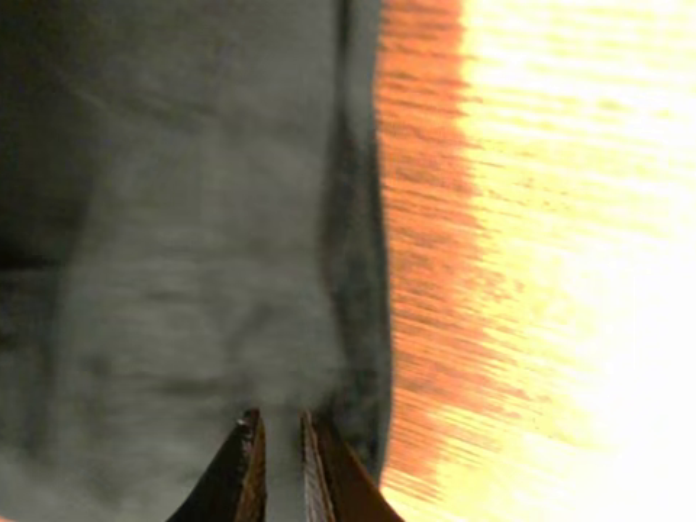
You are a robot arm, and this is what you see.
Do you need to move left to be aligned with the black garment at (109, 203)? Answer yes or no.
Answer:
Yes.
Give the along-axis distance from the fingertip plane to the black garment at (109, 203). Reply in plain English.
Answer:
The forward offset of the black garment at (109, 203) from the gripper's fingertips along the gripper's axis is 7.5 cm.
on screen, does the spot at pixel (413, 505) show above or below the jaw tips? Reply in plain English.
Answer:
The spot at pixel (413, 505) appears below the jaw tips in the photo.
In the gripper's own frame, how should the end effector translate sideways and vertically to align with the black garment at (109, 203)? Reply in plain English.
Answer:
The sideways and vertical offset from the gripper's axis to the black garment at (109, 203) is 6.0 cm left and 2.4 cm up.
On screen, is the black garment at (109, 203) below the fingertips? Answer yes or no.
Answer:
No.
